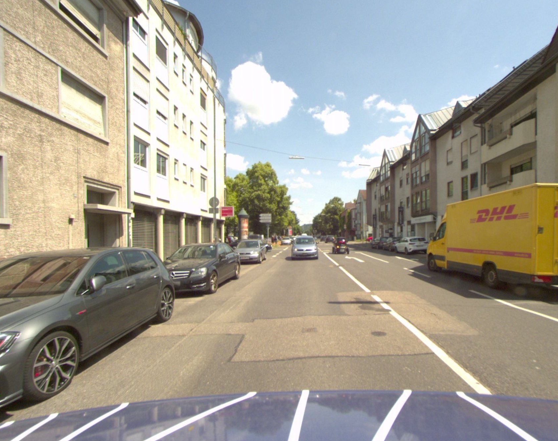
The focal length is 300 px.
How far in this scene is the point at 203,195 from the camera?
2031 cm

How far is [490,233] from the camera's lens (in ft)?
25.9

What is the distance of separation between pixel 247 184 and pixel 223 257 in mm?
42364

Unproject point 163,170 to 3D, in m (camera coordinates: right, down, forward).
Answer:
(-5.54, -2.39, 15.64)

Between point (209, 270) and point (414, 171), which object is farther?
point (414, 171)

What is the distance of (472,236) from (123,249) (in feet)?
40.1

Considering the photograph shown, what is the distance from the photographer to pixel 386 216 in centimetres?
4162

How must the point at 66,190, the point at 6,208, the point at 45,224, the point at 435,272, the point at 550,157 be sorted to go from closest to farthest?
the point at 6,208 → the point at 45,224 → the point at 66,190 → the point at 435,272 → the point at 550,157

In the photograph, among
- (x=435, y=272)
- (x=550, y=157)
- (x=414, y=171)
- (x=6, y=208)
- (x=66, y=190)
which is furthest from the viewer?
(x=414, y=171)

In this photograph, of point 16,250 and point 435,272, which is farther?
point 435,272

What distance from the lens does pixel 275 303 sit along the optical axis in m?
7.51

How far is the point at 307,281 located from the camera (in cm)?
1047

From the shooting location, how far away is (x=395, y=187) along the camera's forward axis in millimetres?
39321

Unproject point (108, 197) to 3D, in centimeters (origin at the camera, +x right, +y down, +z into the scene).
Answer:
(-603, -78, 1155)

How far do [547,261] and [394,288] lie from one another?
3801mm

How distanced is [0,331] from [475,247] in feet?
33.9

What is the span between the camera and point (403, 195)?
36276mm

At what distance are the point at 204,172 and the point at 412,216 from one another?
24146 millimetres

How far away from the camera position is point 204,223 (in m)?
22.1

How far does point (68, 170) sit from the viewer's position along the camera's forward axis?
31.4ft

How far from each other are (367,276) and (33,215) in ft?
34.3

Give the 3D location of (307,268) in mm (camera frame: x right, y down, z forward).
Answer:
(1502, 2416, 14872)

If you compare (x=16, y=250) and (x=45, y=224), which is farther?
(x=45, y=224)
